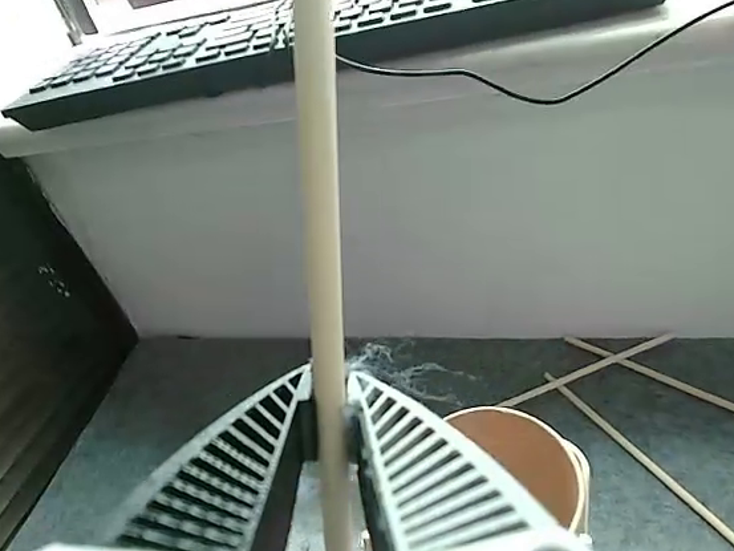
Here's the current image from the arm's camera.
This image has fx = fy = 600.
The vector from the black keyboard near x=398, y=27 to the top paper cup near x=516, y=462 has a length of 24.9 centimetres.
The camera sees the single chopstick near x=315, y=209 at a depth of 11.3 centimetres.
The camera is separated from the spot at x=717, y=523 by 37.9 centimetres.
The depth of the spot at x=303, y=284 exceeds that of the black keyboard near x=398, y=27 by 20.5 centimetres.
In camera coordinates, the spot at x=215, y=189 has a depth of 50.2 centimetres.
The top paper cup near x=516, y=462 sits 28.4 centimetres from the camera.
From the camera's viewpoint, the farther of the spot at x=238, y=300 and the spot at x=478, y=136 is the spot at x=238, y=300.
